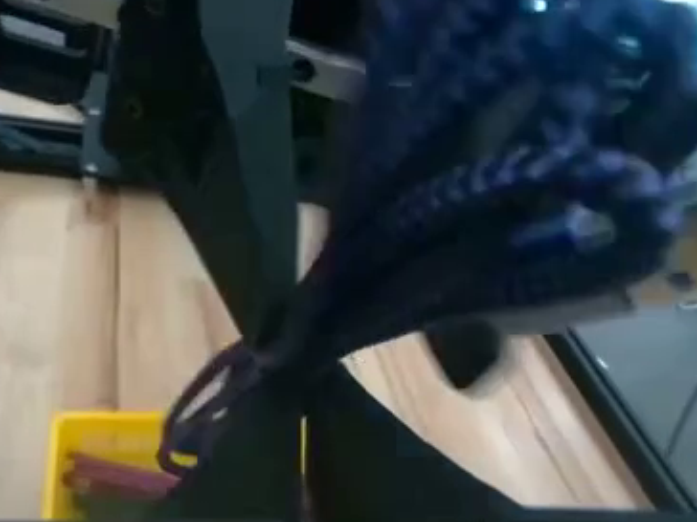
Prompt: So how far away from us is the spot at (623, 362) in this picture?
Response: roughly 211.0cm

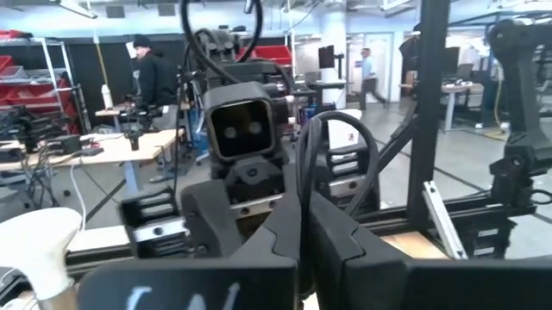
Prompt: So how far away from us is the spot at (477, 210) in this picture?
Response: roughly 59.2cm

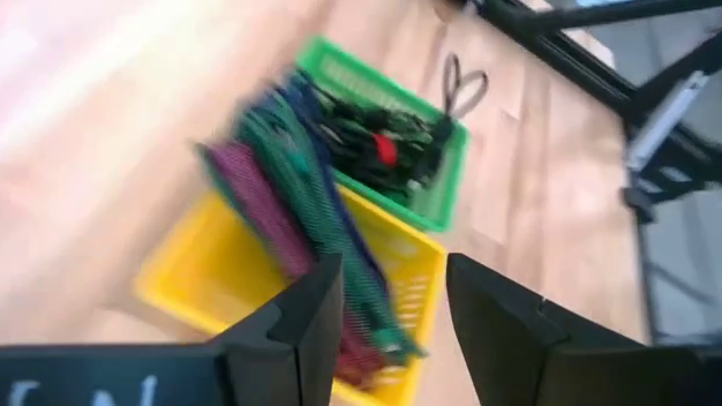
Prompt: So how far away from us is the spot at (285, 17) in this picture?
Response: roughly 37.5cm

